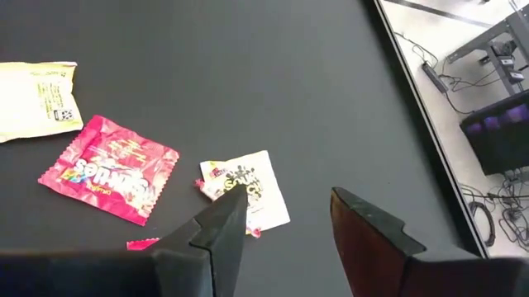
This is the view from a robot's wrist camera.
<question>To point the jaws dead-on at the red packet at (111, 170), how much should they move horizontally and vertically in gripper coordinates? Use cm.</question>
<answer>14.5 cm left; 4.1 cm down</answer>
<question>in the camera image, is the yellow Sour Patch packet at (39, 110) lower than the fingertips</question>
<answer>Nope</answer>
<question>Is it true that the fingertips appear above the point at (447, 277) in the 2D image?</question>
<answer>Yep</answer>
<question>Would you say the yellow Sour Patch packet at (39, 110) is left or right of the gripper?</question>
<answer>Left</answer>
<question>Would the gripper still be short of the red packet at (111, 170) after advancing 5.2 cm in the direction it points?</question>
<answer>Yep</answer>
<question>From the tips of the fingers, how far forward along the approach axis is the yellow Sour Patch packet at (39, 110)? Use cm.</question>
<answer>~11.7 cm</answer>
